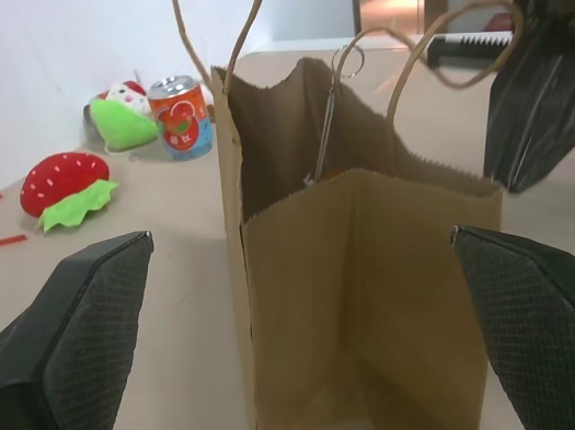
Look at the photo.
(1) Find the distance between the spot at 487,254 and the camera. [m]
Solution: 0.090 m or so.
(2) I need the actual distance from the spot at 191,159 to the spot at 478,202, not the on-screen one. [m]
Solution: They're about 0.451 m apart.
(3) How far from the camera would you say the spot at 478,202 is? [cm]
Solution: Depth: 12.3 cm.
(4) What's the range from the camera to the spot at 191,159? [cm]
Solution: I'd say 53.5 cm.
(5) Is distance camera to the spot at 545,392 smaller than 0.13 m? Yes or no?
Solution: yes
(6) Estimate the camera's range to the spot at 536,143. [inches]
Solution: Close to 5.3 in.
